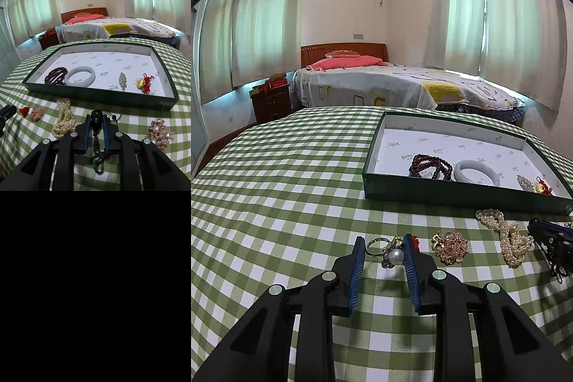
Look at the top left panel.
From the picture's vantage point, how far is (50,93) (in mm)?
172

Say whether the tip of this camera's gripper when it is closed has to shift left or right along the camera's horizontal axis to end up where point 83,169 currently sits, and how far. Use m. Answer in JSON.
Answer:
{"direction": "left", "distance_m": 0.018}

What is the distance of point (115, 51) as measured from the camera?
0.27m

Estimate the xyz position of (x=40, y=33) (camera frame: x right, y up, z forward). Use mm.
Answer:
(-1426, 1582, 1573)

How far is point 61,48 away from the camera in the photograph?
30.5cm

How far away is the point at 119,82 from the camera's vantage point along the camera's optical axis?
0.561ft

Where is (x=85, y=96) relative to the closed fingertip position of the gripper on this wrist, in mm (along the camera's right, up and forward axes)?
(-18, 34, 13)

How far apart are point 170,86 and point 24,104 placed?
317mm

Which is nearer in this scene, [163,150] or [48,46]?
[163,150]

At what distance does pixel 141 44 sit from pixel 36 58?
1.662 feet

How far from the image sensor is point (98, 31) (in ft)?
1.58

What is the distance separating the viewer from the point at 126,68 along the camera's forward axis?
20.2 cm

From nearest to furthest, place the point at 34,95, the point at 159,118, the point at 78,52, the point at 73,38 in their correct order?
1. the point at 159,118
2. the point at 34,95
3. the point at 78,52
4. the point at 73,38

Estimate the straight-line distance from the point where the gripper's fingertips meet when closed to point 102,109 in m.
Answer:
0.02

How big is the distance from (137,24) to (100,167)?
2.948ft

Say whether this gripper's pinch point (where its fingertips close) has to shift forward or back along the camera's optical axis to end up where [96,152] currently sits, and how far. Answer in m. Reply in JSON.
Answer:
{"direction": "back", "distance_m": 0.031}

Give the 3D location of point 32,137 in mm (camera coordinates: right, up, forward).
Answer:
(-114, -75, 120)

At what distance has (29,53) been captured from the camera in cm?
178.3

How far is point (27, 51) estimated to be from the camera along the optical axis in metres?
1.72

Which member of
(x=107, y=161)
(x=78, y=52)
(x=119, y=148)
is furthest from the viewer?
(x=78, y=52)

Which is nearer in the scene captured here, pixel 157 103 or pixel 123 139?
pixel 123 139

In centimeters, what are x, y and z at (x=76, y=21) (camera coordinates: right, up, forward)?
(-43.7, 163.1, 146.6)

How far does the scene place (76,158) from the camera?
3.85 inches

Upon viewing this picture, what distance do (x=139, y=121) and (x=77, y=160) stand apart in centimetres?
10.3

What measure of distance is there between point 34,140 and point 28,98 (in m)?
0.12

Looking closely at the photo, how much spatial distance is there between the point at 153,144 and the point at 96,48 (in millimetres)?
300

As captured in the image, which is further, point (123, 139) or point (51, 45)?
point (51, 45)
